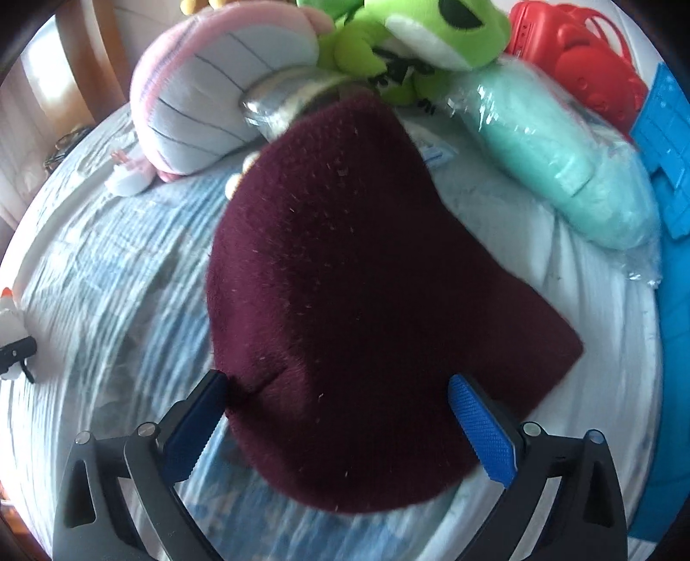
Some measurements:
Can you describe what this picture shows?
A dark maroon piece of soft fabric, possibly a hat, lies on a surface covered with a white and blue cloth, with the two gripper fingers on either side of it. Behind it are a pink and white striped plush, a green plush, a red item with a handle and a mint-green item in clear plastic. Part of a bright blue object is visible along the right edge.
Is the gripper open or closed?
Open
Compute the depth of the point at (437, 206) in camera coordinates.
around 5.5 in
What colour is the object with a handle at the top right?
Red
